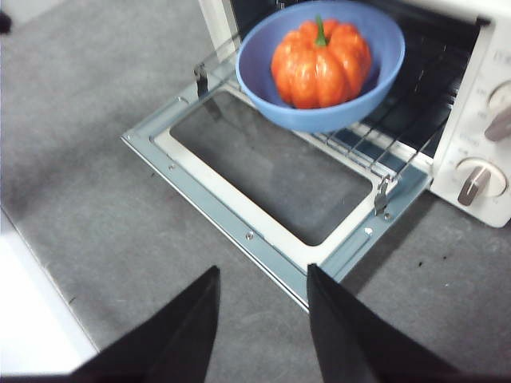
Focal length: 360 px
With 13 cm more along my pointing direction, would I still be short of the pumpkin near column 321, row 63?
yes
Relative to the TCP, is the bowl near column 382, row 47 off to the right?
yes
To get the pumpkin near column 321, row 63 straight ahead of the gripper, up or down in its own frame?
up
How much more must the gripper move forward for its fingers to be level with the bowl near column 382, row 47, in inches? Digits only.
8.3
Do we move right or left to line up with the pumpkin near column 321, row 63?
right
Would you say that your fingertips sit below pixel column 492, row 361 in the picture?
no
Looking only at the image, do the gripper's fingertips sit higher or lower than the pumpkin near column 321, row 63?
lower
